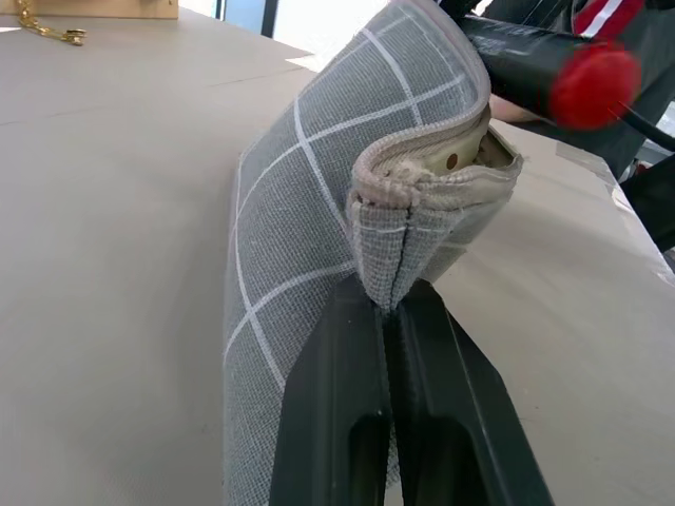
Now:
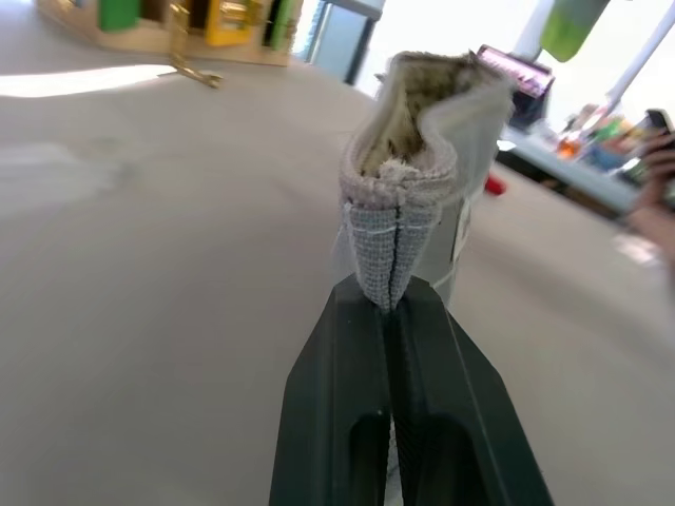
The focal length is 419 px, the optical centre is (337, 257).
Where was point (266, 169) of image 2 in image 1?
[142, 124]
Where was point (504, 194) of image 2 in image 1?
hidden
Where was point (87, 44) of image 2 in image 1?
out of view
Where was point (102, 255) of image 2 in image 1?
out of view
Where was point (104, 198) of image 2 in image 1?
out of view
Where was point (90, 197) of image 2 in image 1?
out of view
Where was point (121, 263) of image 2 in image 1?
out of view
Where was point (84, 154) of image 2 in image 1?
out of view
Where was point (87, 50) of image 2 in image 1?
out of view
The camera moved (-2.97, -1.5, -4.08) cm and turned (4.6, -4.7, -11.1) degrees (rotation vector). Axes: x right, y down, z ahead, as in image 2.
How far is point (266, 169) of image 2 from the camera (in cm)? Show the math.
Match in image 1: (142, 124)
Lens distortion: small
Without the rotation = (142, 124) rotated by (-4.6, 4.7, 11.1) degrees = (210, 134)
Parallax in x = 210 - 266 = -56 px
Pixels from centre = 210 - 337 = -127 px
Depth = (focal length * move right - pixels from centre * move ahead) / parallax = (419 * (-2.97) - (-127) * (-4.08)) / (-56) = (-1244.43 - 518.16) / (-56) = -1762.59 / (-56) = 31.5 cm
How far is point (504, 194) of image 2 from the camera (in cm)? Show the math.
Match in image 1: hidden, so can't triangulate
Depth by eye: about 52.8 cm
